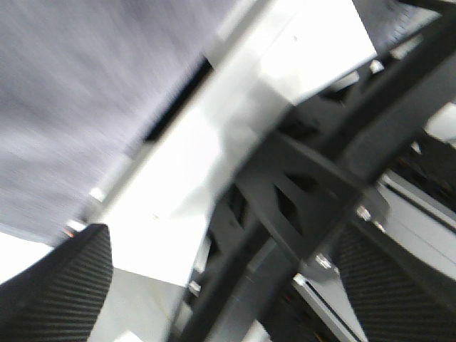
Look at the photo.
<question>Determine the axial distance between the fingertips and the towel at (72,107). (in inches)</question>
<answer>3 in</answer>
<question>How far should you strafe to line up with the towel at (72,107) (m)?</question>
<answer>0.08 m left</answer>
